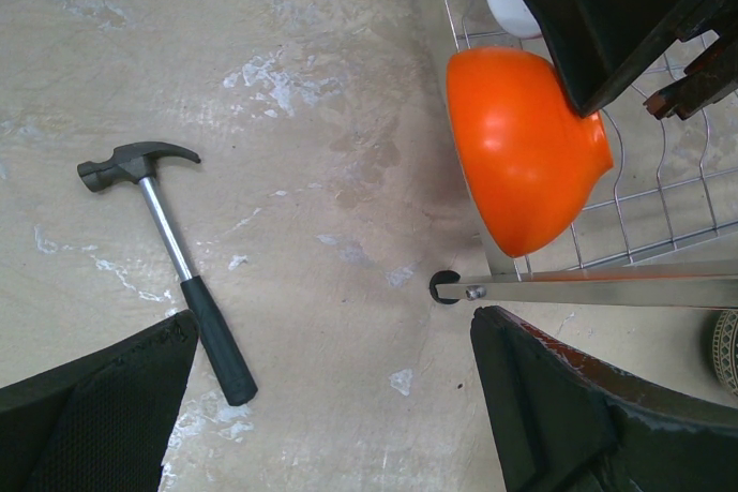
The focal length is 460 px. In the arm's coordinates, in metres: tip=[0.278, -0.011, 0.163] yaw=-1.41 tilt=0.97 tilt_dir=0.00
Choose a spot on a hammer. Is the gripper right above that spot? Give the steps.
Hammer: pixel (131, 164)
Where the gripper would land: (297, 307)
Error right in the image ≈ -0.099 m
Error up in the image ≈ 0.080 m
Image right, in the arm's axes = (cos(yaw), sin(yaw)) = (cos(-1.41), sin(-1.41)) = (0.160, -0.987)
Image up, in the arm's axes = (-sin(yaw), cos(yaw)) = (0.987, 0.160)
Move = error right · image right + error up · image up = -0.099 · (0.160, -0.987) + 0.080 · (0.987, 0.160) = (0.063, 0.111) m
New position = tip + move = (0.278, -0.011) + (0.063, 0.111) = (0.341, 0.100) m
Length of the move = √(0.063² + 0.111²) = 0.128 m
Lined up (within 0.02 m)? 0.128 ≥ 0.02, so no
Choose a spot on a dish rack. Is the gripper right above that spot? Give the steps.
Dish rack: pixel (708, 176)
Where the gripper would land: (297, 307)
Error right in the image ≈ 0.338 m
Error up in the image ≈ 0.108 m
Image right, in the arm's axes = (cos(yaw), sin(yaw)) = (cos(-1.41), sin(-1.41)) = (0.160, -0.987)
Image up, in the arm's axes = (-sin(yaw), cos(yaw)) = (0.987, 0.160)
Move = error right · image right + error up · image up = 0.338 · (0.160, -0.987) + 0.108 · (0.987, 0.160) = (0.161, -0.316) m
New position = tip + move = (0.278, -0.011) + (0.161, -0.316) = (0.439, -0.327) m
Length of the move = √(0.161² + (-0.316)²) = 0.355 m
Lined up (within 0.02 m)? 0.355 ≥ 0.02, so no
